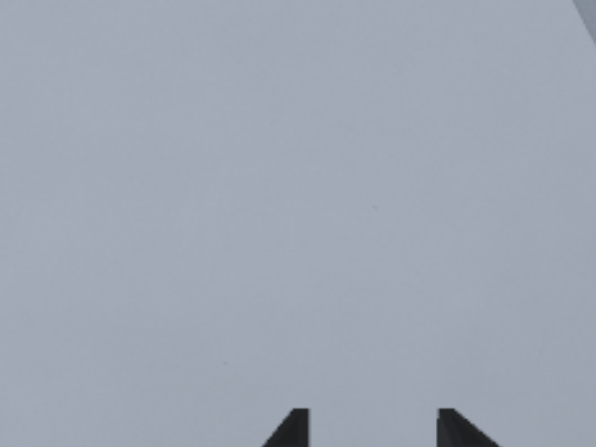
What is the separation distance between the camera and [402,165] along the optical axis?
114 millimetres

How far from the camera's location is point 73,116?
113mm

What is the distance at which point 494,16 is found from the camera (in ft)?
0.355

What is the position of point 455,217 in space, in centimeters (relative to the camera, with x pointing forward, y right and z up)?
(11.5, 2.6, 0.1)

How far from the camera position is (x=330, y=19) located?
109mm

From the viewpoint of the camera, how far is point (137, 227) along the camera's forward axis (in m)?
0.117

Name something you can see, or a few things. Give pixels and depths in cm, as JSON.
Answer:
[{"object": "box", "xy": [129, 155], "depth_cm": 11.4}]

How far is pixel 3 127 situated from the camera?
0.114 metres

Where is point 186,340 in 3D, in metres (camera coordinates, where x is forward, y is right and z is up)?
(0.121, -0.019, -0.020)

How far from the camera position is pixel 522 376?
12.1 cm

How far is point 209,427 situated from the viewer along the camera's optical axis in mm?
125
